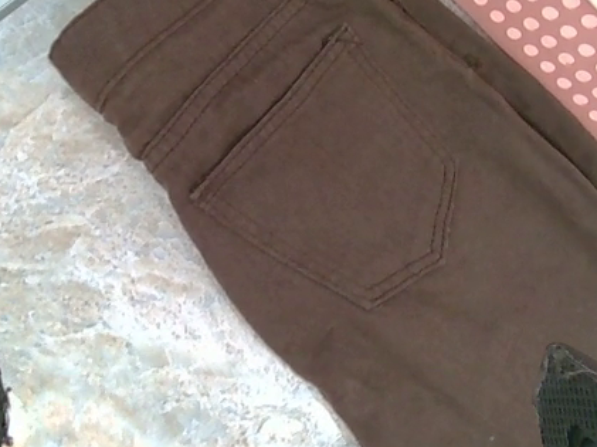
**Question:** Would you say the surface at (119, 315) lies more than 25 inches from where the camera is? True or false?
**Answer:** False

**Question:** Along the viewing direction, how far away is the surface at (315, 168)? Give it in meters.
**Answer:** 0.307 meters

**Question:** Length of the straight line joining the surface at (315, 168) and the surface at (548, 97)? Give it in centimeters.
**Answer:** 16.1 centimeters

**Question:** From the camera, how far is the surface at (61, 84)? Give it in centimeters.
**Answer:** 27.9 centimeters

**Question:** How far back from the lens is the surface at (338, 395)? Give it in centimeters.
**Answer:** 31.0 centimeters

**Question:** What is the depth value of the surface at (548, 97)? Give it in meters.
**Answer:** 0.353 meters

